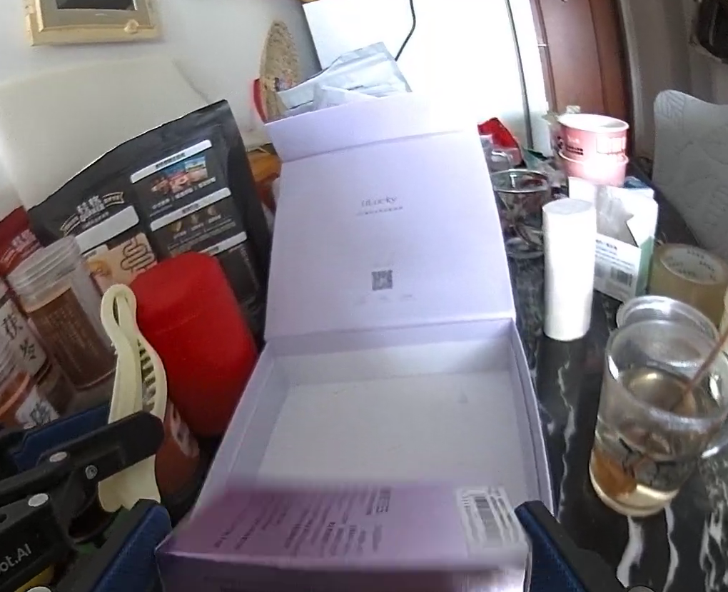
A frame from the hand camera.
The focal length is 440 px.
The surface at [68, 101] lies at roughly 421 mm from the camera.
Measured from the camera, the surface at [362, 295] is 389 mm away.
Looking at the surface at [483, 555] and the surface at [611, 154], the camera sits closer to the surface at [483, 555].
